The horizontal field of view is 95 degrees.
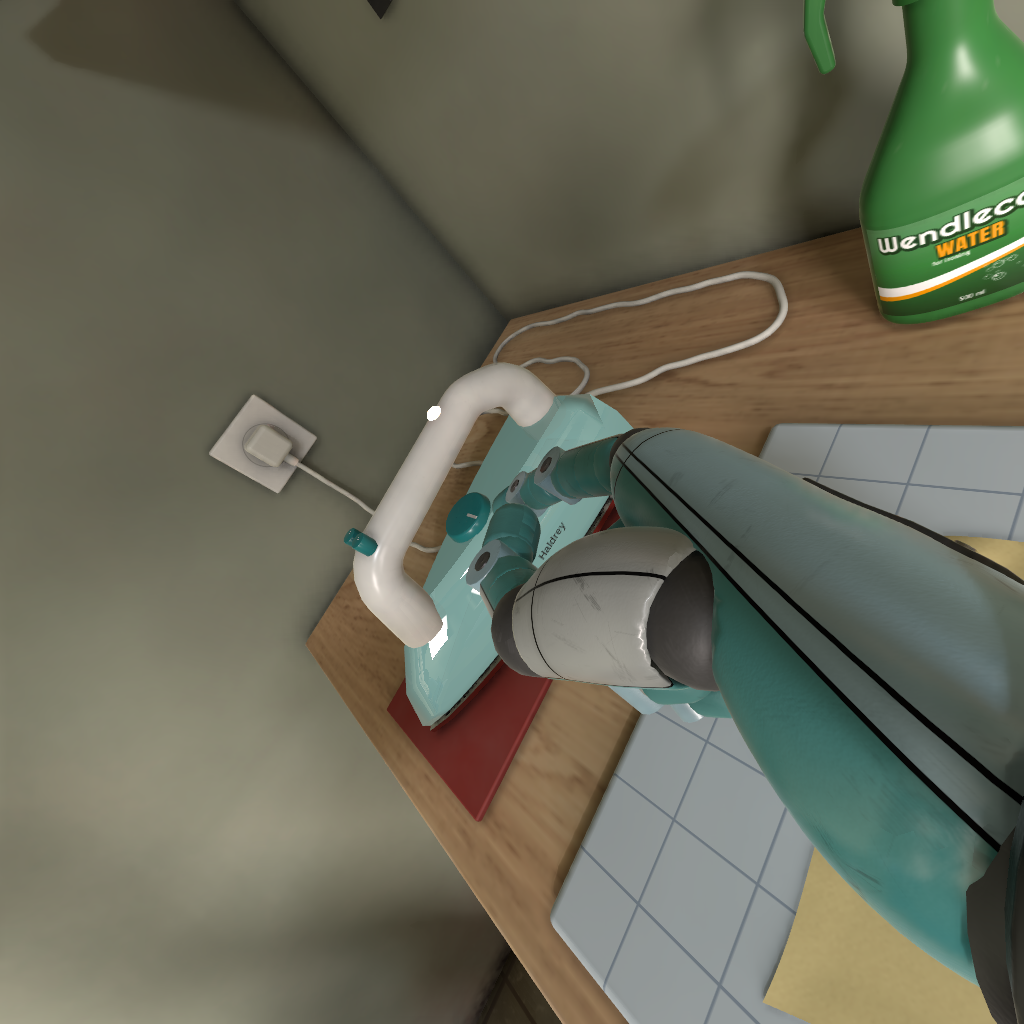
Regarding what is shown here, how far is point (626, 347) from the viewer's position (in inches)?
18.85

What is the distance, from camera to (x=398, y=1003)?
32.31 inches

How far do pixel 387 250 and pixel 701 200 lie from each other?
1.260 ft

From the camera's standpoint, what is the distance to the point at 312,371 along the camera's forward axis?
56.9cm

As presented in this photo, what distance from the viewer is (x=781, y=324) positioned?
1.188 ft

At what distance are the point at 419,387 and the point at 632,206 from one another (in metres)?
0.34

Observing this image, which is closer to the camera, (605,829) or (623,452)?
(623,452)

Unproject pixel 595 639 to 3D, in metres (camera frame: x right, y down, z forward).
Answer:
(0.017, 0.026, 0.094)

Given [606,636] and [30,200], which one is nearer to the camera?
[606,636]

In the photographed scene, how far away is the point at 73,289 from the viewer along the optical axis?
1.420 feet

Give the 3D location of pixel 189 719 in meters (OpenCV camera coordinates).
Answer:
(-0.381, 0.245, 0.549)

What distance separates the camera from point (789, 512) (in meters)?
0.08

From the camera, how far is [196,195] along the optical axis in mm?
475

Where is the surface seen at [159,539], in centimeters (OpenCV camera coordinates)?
(-38.2, 3.0, 50.3)

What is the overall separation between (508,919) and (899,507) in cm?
30.9

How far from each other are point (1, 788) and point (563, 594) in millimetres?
678

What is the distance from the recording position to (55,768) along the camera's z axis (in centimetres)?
48.1

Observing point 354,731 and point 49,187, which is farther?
point 354,731

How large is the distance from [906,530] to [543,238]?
56.8 centimetres

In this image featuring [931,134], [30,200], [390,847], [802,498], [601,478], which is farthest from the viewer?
[390,847]

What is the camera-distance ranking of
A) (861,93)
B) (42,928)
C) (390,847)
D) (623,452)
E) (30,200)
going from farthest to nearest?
1. (390,847)
2. (42,928)
3. (30,200)
4. (861,93)
5. (623,452)

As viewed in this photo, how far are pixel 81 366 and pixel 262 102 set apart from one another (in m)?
0.34

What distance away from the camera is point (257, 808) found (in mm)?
615
